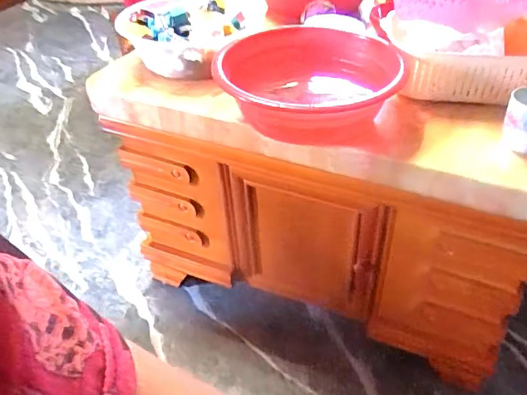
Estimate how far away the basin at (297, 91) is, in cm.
79.5
